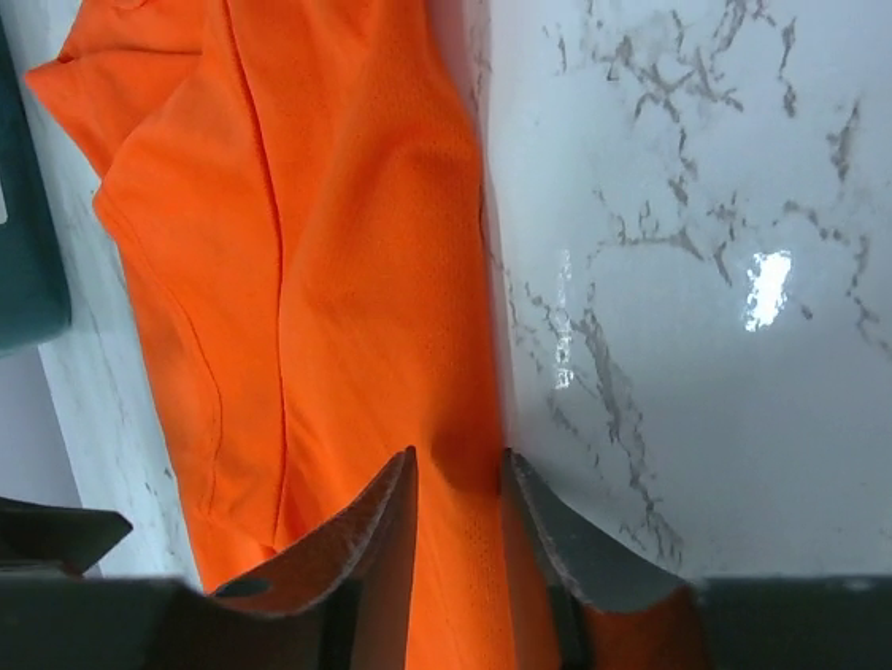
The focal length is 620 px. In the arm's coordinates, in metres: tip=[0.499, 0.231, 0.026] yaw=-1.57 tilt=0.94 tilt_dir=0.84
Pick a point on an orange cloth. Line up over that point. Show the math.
Orange cloth: at (284, 151)
Going straight down, the gripper lands at: (474, 462)
Gap right in the image ≈ -0.069 m
Gap up in the image ≈ 0.075 m
Image right, in the arm's axes = (cos(yaw), sin(yaw)) = (cos(-1.57), sin(-1.57)) = (0.001, -1.000)
Image up, in the arm's axes = (-sin(yaw), cos(yaw)) = (1.000, 0.001)
Move = gap right × image right + gap up × image up = -0.069 × (0.001, -1.000) + 0.075 × (1.000, 0.001) = (0.075, 0.069) m
New position = tip + move = (0.499, 0.231) + (0.075, 0.069) = (0.574, 0.300) m
Distance to move = √(0.075² + 0.069²) = 0.102 m
Lined up before the move (within 0.02 m)? 0.102 ≥ 0.02, so no
